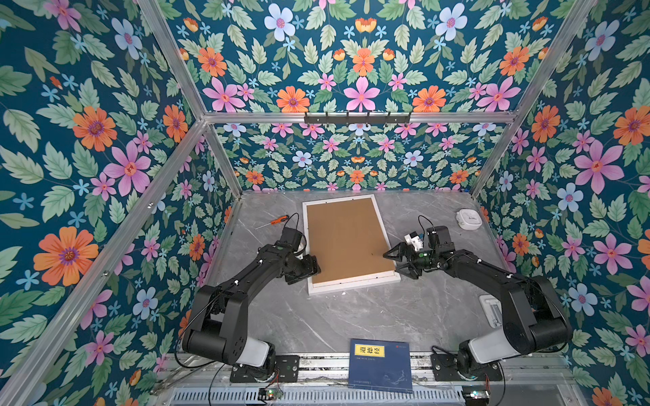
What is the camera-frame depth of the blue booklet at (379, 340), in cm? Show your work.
Edge pixels: (350, 338), (408, 341)
Actual size ≈ 18.4 cm
Apparent size = √((408 − 350)² + (341 − 338)²) = 58 px
Focal length ≈ 250 px
Depth = focal length × actual size ÷ apparent size = 250 × 18.4 ÷ 58 = 79.3 cm
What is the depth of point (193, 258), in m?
0.929
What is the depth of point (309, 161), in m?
1.129
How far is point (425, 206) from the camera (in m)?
1.164
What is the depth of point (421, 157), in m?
1.115
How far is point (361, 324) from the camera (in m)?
0.837
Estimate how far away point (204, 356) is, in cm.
43.6
